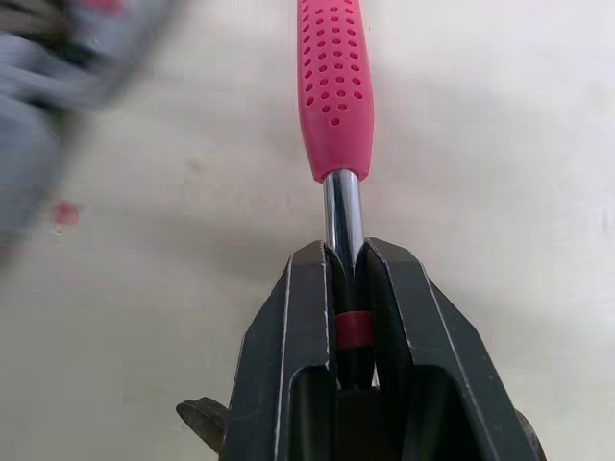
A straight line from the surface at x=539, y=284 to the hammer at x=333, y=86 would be 3.8 in long.
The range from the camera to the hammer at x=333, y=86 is 4.2 in.
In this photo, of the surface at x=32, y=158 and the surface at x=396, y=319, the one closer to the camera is the surface at x=396, y=319.
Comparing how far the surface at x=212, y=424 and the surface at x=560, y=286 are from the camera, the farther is the surface at x=560, y=286.
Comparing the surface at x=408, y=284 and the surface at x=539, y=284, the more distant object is the surface at x=539, y=284.
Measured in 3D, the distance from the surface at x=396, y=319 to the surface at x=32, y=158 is 5.1 in.
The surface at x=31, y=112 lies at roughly 5.1 in from the camera.
